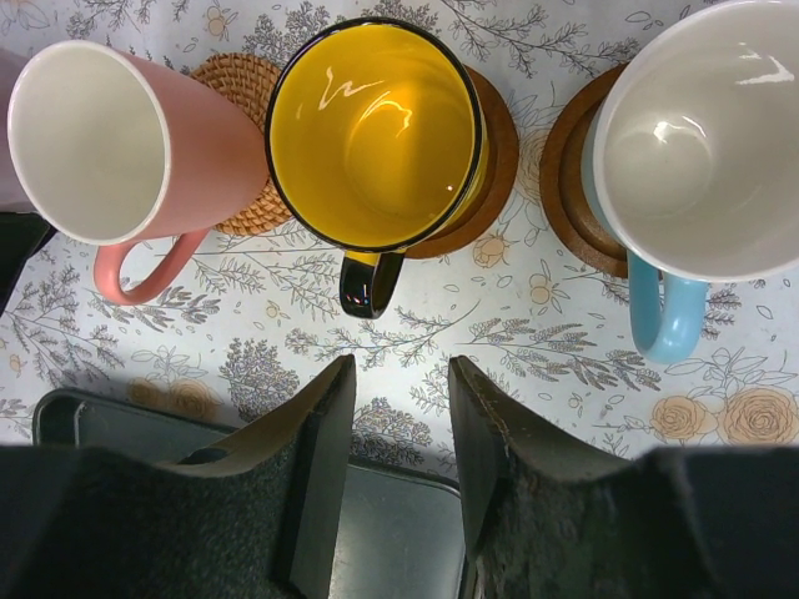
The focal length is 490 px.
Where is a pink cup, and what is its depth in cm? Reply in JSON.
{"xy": [131, 155], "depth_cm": 25.1}
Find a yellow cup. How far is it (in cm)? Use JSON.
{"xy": [378, 144], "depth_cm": 27.0}
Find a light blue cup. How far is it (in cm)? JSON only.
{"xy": [692, 149], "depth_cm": 23.3}
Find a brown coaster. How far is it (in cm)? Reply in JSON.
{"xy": [572, 221], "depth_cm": 25.7}
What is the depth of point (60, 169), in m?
0.221
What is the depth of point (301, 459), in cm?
7.6
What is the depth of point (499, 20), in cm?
25.4
